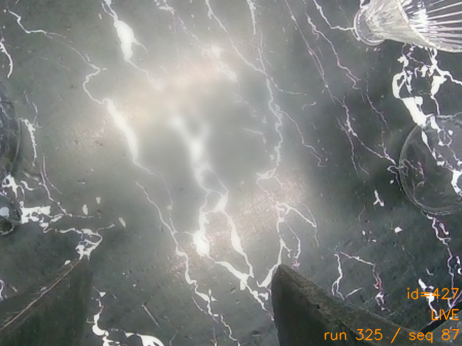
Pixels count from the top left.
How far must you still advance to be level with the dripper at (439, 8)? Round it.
Roughly 27 cm.
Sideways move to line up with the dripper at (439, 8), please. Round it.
Right 21 cm.
